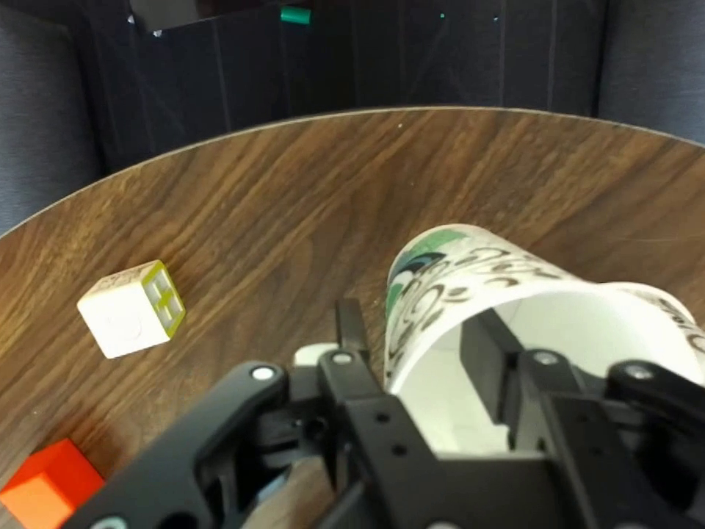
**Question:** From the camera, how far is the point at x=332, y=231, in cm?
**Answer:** 24.3 centimetres

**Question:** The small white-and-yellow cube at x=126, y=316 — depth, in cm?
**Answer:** 22.3 centimetres

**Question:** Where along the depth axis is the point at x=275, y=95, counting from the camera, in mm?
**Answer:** 1141 millimetres

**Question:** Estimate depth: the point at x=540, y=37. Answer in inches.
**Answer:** 44.9 inches

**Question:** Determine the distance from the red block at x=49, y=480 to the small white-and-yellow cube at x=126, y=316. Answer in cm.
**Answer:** 10.1 centimetres

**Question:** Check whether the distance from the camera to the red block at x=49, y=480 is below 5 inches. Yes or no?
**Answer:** no

